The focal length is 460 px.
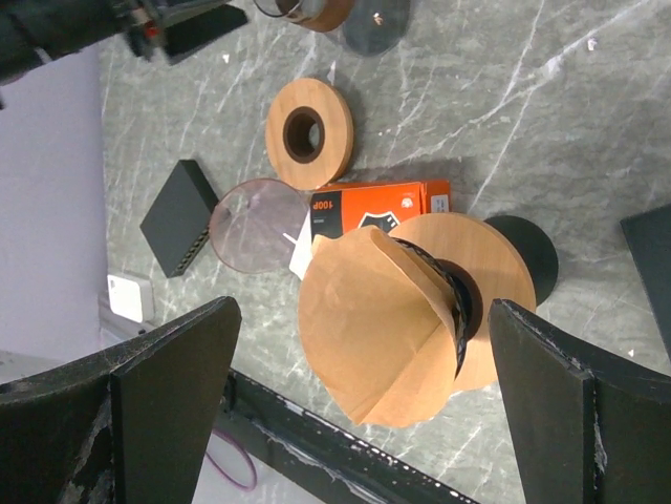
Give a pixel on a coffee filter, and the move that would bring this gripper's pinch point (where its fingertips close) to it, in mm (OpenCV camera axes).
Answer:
[364, 307], offset (7, 12, 98)

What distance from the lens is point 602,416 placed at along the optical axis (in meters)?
0.07

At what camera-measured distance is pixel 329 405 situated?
0.58 meters

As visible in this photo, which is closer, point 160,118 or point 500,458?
point 500,458

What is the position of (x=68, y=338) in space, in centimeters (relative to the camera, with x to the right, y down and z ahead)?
(-49.2, 16.0, 89.3)

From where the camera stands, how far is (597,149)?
34.7 centimetres

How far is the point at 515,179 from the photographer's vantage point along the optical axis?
391 mm

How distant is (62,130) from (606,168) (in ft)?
2.69

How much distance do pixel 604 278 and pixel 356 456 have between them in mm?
368

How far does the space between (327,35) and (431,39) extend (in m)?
0.13

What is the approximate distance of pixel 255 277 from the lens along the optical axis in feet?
2.08

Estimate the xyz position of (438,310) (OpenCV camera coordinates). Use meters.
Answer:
(0.048, 0.027, 0.206)

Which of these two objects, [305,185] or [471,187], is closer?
[471,187]

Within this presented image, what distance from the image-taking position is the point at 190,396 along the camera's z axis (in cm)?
11.7

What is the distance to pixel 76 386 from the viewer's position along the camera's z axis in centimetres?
7.9

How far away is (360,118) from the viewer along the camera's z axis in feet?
1.59

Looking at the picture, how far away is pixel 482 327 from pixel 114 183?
2.425ft

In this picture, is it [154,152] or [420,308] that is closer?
[420,308]
